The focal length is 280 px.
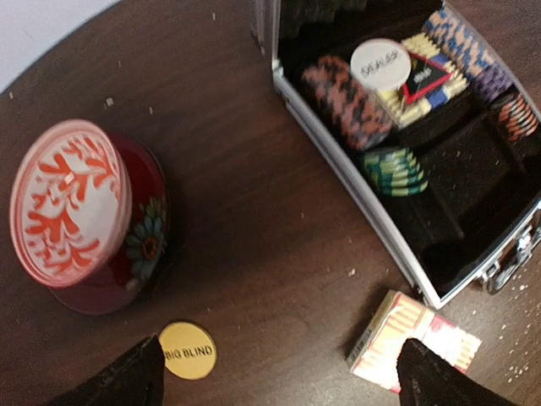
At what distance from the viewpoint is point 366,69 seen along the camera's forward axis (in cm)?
19.1

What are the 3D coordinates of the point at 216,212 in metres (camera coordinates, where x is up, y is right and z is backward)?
(-0.001, -0.046, -0.212)

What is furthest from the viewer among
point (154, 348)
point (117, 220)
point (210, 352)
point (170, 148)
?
point (170, 148)

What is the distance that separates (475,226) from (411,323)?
9.2 centimetres

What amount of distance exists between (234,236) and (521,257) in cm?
24.1

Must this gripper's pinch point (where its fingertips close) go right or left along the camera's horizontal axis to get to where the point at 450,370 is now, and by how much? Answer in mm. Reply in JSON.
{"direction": "right", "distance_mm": 50}

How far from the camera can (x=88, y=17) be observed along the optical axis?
264 mm

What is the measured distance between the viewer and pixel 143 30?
0.817 ft

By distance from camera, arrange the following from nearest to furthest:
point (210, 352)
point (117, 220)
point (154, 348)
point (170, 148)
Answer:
point (154, 348) → point (117, 220) → point (210, 352) → point (170, 148)

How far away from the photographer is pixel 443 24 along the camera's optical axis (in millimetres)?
188

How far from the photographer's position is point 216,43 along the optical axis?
0.238 metres

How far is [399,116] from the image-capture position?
19.1 centimetres

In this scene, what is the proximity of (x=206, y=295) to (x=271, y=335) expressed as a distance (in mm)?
57

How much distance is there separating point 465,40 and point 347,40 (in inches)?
4.46

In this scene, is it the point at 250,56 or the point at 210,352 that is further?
the point at 250,56

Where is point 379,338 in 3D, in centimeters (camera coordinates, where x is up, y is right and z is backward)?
(-8.7, 6.9, -17.3)

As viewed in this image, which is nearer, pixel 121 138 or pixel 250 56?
pixel 121 138

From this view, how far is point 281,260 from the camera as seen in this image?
0.205m

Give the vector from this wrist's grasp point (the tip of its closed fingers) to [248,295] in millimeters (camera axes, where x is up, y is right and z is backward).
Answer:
(-9, -22, -109)

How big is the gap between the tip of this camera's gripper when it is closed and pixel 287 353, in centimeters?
11.4

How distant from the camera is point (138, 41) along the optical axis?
0.808 ft

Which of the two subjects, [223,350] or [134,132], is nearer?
[223,350]

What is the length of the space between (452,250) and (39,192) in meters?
0.323

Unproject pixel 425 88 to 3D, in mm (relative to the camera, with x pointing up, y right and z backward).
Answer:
(93, 112, -182)

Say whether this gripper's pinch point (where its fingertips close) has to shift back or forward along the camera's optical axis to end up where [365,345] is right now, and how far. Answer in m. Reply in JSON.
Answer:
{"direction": "forward", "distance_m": 0.082}

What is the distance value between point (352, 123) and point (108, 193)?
0.617 feet

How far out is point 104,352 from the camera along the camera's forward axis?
19.8cm
